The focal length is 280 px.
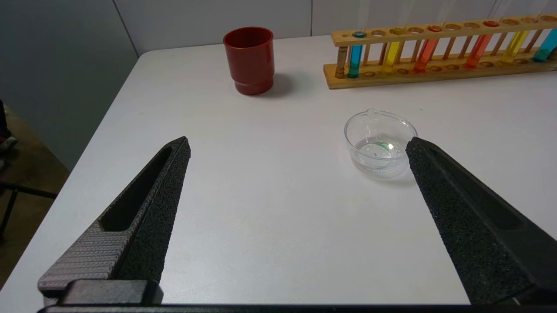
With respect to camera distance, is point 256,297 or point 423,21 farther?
point 423,21

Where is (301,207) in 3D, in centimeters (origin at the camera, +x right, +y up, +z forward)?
(3.0, -6.2, 32.8)

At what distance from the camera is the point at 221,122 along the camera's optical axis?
0.44m

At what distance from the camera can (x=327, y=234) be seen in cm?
30.3

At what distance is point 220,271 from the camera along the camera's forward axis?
0.28 metres

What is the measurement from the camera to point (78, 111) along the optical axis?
2.588ft

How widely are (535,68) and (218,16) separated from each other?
60.3 cm

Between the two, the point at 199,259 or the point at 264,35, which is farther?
the point at 264,35

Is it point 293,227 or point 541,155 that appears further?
point 541,155

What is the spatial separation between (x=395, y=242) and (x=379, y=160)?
94 millimetres

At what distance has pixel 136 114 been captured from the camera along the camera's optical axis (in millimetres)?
470

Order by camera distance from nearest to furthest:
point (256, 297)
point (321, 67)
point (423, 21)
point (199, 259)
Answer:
point (256, 297) < point (199, 259) < point (321, 67) < point (423, 21)

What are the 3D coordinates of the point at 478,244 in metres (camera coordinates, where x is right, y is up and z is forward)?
(0.058, -0.026, 0.079)

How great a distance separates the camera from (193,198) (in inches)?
13.65

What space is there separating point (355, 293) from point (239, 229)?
5.31 inches

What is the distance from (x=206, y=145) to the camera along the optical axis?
1.337 ft

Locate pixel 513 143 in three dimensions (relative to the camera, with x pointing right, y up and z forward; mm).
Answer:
(319, 14, 373)

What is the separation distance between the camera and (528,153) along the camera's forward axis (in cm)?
35.9

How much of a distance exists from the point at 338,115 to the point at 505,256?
0.38 meters

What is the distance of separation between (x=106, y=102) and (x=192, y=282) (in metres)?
0.68

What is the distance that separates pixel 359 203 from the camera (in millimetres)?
326

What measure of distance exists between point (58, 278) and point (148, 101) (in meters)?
0.48

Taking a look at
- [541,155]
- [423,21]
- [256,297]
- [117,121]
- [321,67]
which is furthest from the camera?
[423,21]
